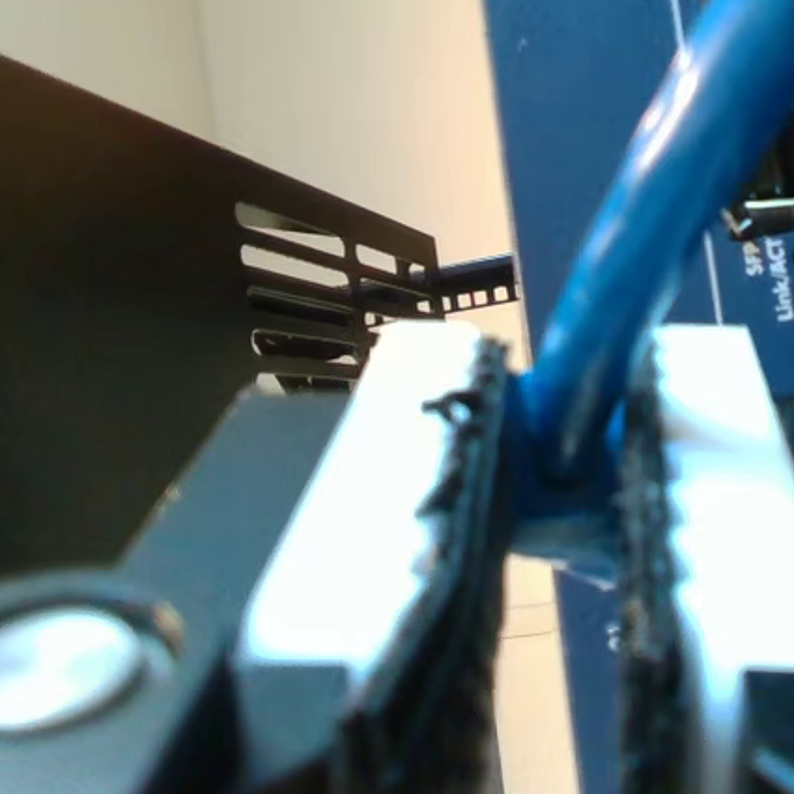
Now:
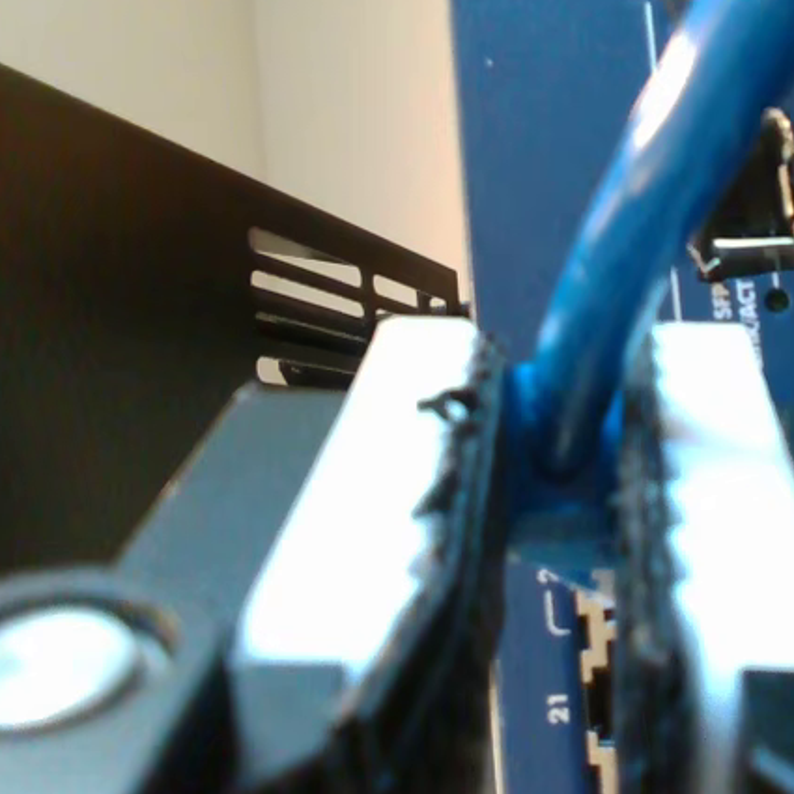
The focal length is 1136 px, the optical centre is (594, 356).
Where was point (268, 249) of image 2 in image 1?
[254, 223]
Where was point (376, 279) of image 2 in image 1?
[358, 248]
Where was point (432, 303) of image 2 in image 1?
[411, 269]
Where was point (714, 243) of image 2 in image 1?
[745, 205]
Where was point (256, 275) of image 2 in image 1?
[245, 250]
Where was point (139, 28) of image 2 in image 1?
[84, 3]
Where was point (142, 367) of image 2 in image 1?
[146, 345]
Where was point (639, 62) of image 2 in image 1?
[666, 35]
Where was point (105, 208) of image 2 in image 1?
[101, 190]
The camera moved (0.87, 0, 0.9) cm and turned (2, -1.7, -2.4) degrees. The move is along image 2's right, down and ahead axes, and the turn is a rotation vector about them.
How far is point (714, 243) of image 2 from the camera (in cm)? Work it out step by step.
Match in image 1: (745, 205)
Lens distortion: small
With the camera's turn undone = (745, 205) rotated by (-2, 1.7, 2.4) degrees = (784, 252)
Disparity in x = 784 - 714 = 70 px
Pixels from centre = 784 - 594 = 190 px
Depth = (focal length × move right - pixels from centre × move ahead) / disparity = (1136 × 0.87 - 190 × 0.9) / 70 = (988.32 - 171) / 70 = 817.32 / 70 = 11.7 cm
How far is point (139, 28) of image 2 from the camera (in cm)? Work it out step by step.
Match in image 1: (84, 3)
Lens distortion: small
With the camera's turn undone = (84, 3) rotated by (-2, 1.7, 2.4) degrees = (143, 30)
Disparity in x = 143 - 139 = 4 px, too small to triangulate
Depth ≈ 278.0 cm
